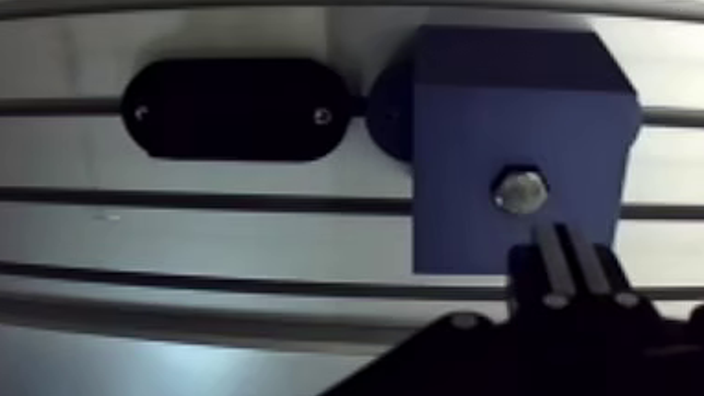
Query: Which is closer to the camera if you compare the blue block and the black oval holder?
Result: the blue block
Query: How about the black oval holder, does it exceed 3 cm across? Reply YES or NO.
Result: YES
